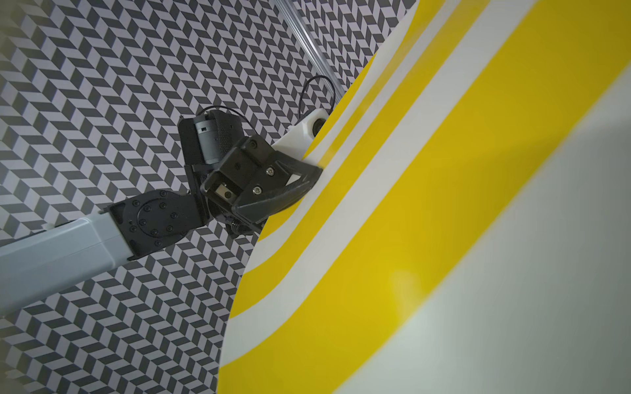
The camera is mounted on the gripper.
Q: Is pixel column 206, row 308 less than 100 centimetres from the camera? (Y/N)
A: Y
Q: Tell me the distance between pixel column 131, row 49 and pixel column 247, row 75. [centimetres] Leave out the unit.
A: 24.5
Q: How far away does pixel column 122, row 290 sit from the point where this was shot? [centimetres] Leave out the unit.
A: 49.5
